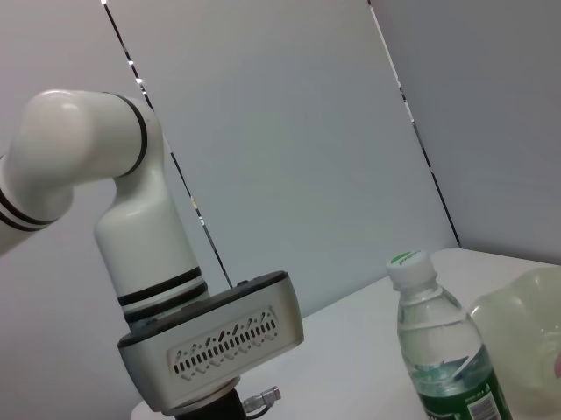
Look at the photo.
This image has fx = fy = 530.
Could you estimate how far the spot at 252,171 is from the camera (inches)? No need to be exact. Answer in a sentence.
The range from the camera to the spot at 252,171 is 35 in.
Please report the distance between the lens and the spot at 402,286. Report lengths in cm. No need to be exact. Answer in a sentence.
The spot at 402,286 appears at a camera distance of 38 cm.
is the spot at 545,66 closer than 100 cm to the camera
Yep
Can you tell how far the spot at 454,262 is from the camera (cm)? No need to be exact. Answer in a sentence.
The spot at 454,262 sits 87 cm from the camera.
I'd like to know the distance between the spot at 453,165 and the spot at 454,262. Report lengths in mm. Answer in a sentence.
A straight line from the spot at 453,165 to the spot at 454,262 would be 158 mm long.
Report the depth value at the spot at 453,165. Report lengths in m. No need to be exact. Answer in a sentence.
From the lens, the spot at 453,165 is about 0.87 m away.
